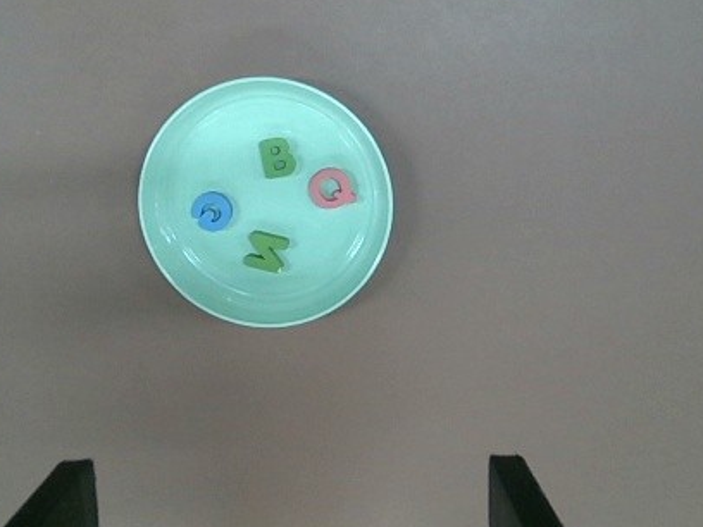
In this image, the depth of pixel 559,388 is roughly 580 mm.
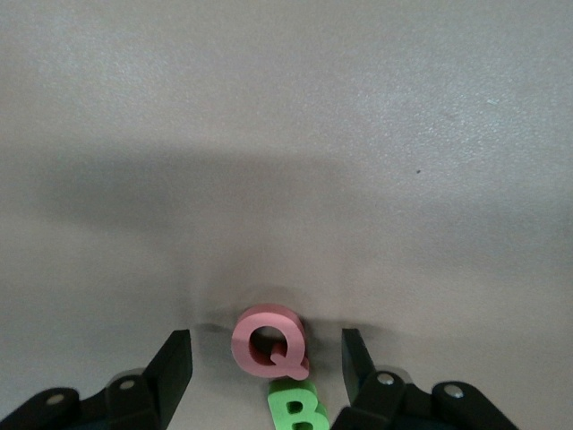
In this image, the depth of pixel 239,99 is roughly 141 mm.
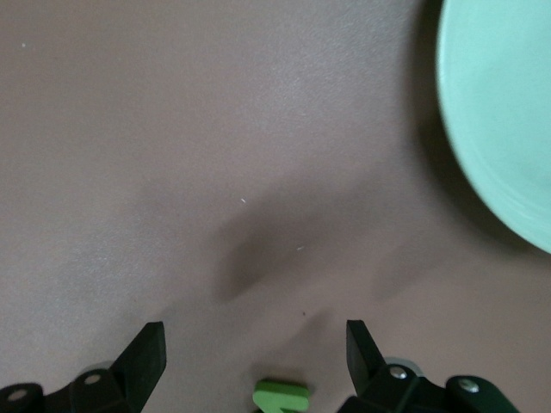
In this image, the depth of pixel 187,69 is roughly 166 mm.
